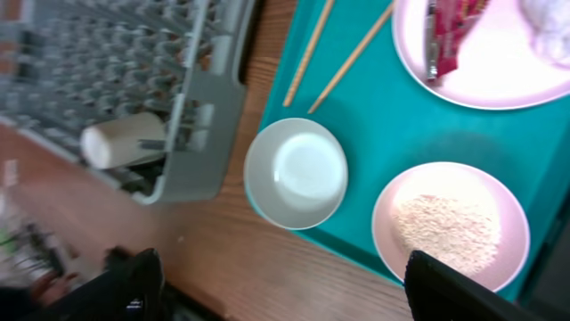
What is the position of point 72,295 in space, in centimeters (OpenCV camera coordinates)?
(-4.7, 3.1, 6.4)

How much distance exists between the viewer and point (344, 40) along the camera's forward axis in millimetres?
336

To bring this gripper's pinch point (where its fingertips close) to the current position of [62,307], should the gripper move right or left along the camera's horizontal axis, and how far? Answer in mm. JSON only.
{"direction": "left", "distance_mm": 45}

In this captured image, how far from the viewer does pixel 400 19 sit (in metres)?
0.296

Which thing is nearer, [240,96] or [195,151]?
[195,151]

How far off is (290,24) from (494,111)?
240mm

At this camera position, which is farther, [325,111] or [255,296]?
[255,296]

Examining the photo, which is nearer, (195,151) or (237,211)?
(195,151)

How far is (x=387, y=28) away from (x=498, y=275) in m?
0.261

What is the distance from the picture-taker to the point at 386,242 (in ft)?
0.939

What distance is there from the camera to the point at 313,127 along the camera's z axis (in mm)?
325

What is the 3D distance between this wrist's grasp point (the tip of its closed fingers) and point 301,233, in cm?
25.6

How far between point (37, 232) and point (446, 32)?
84.9cm

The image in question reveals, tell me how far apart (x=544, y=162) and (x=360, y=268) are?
20.5 cm

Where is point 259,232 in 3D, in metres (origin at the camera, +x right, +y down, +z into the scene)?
(-0.031, 0.098, 0.390)

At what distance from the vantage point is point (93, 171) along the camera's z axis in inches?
15.17

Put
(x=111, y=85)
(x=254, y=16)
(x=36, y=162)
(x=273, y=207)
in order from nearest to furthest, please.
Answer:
(x=273, y=207) < (x=254, y=16) < (x=111, y=85) < (x=36, y=162)

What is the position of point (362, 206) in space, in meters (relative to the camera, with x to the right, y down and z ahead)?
(0.090, 0.054, 0.328)

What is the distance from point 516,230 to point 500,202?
0.024 m

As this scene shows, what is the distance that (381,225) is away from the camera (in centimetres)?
28.6

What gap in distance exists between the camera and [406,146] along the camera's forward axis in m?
0.307

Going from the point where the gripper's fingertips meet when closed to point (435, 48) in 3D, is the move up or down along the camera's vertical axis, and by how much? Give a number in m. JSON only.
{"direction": "up", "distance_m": 0.137}

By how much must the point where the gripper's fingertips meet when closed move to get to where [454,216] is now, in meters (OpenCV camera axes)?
(0.166, 0.020, 0.181)

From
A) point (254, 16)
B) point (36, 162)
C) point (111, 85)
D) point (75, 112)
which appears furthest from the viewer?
point (36, 162)

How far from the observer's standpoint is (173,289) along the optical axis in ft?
1.484

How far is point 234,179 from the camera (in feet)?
1.340

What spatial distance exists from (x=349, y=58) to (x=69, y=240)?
641mm
